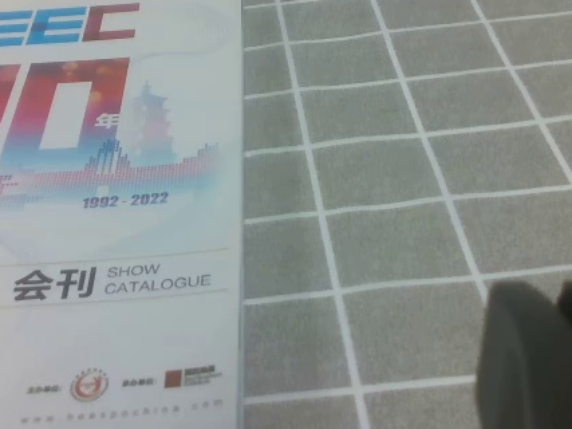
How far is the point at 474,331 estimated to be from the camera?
0.261 meters

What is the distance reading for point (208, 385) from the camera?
0.246 meters

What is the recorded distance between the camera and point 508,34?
14.75 inches

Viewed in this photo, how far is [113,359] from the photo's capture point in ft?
0.834

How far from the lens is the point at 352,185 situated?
1.019 feet

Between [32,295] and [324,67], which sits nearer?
[32,295]

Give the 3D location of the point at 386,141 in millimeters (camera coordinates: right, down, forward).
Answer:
(40, -30, 328)

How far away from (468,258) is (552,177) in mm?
53

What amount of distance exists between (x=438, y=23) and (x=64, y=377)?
240 mm

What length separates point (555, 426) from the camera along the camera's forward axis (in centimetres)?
7.9

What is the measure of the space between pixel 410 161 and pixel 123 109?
0.122m

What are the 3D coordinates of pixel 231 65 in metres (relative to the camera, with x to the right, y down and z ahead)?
(-0.025, -0.067, 0.359)

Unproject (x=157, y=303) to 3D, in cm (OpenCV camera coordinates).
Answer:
(-4.3, 3.0, 26.9)

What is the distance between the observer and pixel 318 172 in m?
0.317

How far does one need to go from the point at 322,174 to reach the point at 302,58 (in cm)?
8.0

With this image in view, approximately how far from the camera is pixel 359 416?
0.795 feet

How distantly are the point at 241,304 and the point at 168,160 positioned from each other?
7.8 centimetres

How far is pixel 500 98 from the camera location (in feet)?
1.123

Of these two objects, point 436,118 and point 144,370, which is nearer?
point 144,370

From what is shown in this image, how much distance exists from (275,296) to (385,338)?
39 mm
